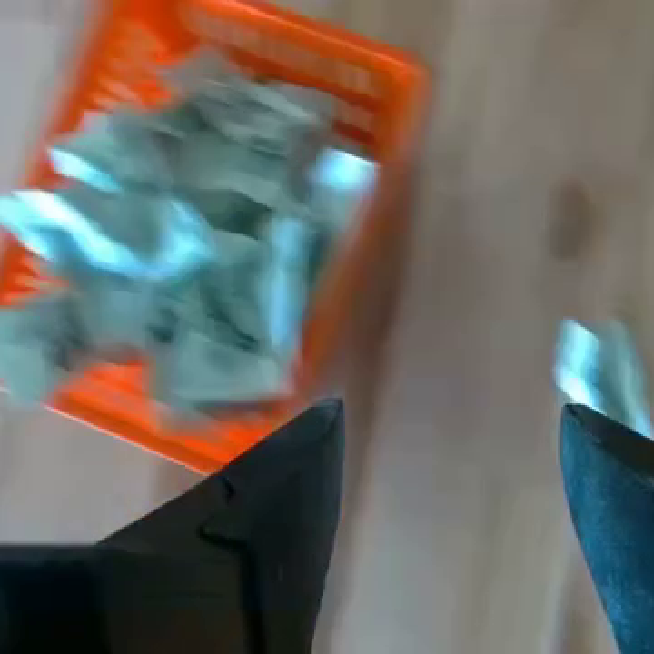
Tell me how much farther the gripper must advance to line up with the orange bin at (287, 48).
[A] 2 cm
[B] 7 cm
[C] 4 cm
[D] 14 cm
[D] 14 cm
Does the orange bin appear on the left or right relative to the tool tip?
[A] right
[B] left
[B] left
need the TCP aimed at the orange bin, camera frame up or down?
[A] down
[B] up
[B] up
